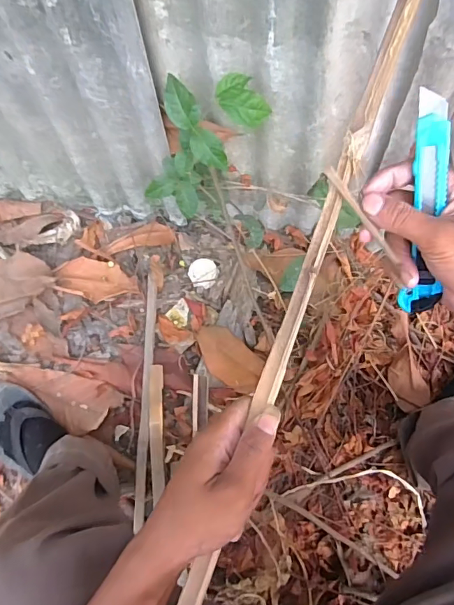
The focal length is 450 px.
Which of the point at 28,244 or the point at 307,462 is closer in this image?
the point at 307,462

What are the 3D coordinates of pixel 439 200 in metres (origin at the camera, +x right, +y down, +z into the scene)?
(0.154, -0.070, 0.313)

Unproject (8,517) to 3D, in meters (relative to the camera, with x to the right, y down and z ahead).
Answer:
(-0.212, 0.216, 0.448)

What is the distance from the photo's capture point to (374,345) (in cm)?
83.9

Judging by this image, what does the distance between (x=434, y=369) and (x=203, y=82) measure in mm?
626

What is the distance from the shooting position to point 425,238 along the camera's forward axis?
0.29 meters

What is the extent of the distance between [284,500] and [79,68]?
0.71m

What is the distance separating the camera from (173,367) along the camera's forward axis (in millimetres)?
820

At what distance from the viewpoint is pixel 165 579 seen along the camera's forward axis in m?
0.28

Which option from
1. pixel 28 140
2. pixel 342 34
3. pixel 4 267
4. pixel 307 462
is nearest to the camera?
pixel 342 34

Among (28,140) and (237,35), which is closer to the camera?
(237,35)

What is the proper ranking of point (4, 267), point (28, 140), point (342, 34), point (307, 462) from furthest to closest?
1. point (4, 267)
2. point (28, 140)
3. point (307, 462)
4. point (342, 34)

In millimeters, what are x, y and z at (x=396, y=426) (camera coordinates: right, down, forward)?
(310, 229, 757)

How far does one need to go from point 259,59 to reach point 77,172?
408mm

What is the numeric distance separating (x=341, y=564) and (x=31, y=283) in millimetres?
760

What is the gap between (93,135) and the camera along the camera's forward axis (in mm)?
802

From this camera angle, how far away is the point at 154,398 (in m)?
0.80

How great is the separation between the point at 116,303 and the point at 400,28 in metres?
0.67

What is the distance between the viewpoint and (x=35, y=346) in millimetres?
884

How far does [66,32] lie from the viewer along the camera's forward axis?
2.053 ft

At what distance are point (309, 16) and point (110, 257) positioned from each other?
21.30 inches

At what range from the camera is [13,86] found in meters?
0.75

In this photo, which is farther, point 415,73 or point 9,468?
point 9,468
